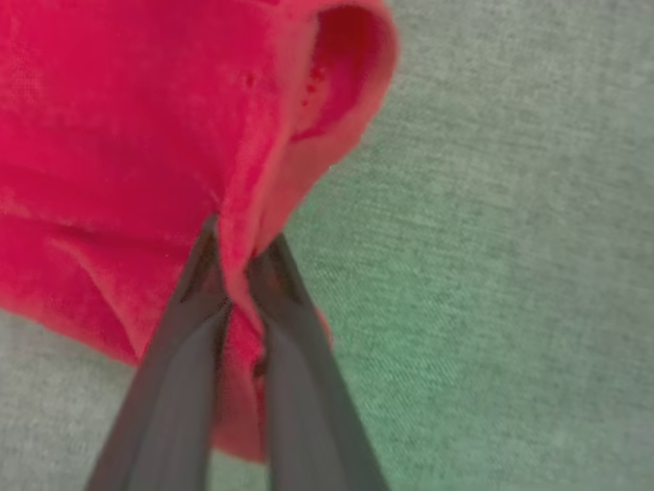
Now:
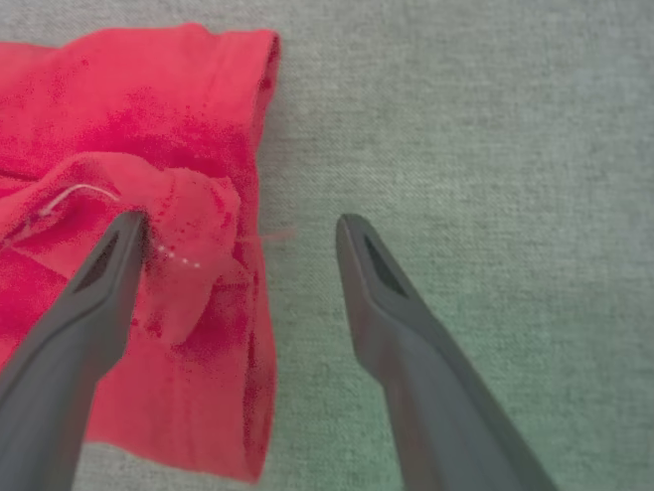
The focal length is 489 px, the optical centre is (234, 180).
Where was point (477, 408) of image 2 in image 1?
on the gripper
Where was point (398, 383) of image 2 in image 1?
on the gripper
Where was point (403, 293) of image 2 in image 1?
on the gripper
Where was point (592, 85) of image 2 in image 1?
out of view
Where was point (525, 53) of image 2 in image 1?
out of view
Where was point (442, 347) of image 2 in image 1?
on the gripper
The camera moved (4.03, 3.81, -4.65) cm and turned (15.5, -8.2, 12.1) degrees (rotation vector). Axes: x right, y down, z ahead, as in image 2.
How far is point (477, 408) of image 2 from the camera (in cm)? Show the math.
In image 1: it moves with the camera, so can't triangulate
Depth by eye ≈ 6.4 cm
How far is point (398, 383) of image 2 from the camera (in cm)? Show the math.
In image 1: it moves with the camera, so can't triangulate
Depth by eye ≈ 7.4 cm
